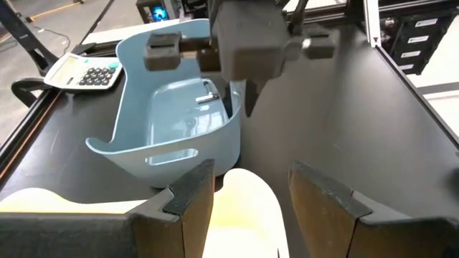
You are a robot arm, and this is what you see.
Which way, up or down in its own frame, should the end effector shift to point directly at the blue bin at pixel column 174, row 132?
down

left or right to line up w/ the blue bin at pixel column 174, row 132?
left

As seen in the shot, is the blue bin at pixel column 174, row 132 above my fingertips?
yes

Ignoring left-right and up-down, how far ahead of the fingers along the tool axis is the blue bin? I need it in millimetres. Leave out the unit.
289

